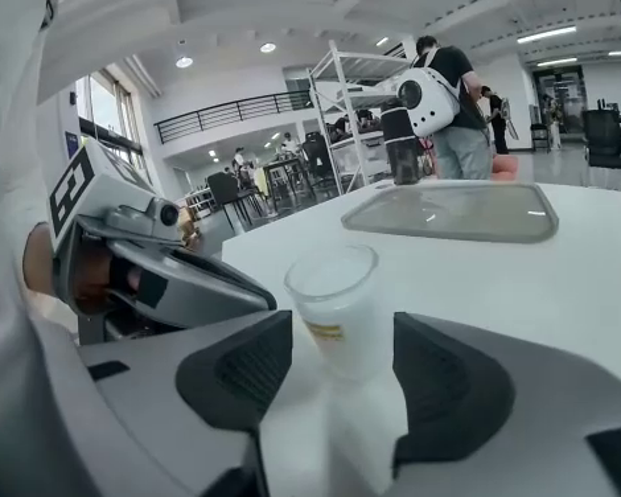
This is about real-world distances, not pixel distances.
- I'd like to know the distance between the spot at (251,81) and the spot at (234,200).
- About 6.48 m.
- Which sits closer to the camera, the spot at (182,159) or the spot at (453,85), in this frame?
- The spot at (453,85).
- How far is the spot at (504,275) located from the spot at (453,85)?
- About 1.32 m.
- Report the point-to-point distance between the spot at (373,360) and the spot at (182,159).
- About 9.20 m.
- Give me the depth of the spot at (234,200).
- About 2.58 m.
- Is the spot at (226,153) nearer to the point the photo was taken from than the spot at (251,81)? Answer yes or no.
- No.
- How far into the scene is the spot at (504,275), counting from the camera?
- About 0.14 m.
